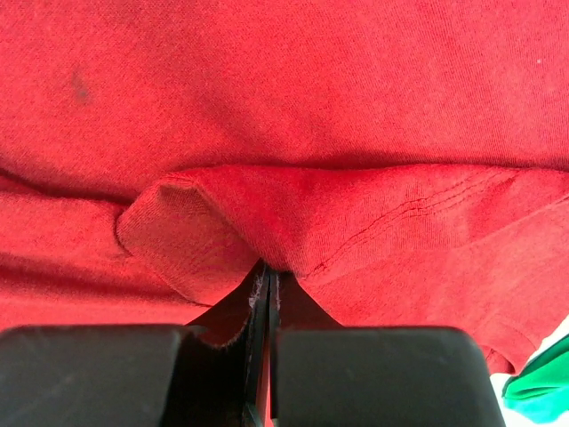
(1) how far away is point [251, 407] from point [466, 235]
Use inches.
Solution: My estimate is 4.5 inches.
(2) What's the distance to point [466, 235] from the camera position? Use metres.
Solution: Close to 0.141 metres.
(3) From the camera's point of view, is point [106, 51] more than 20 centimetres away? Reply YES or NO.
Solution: NO
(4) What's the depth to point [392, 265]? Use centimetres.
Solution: Approximately 15.9 centimetres.
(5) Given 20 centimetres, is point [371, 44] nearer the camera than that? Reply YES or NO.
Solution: YES
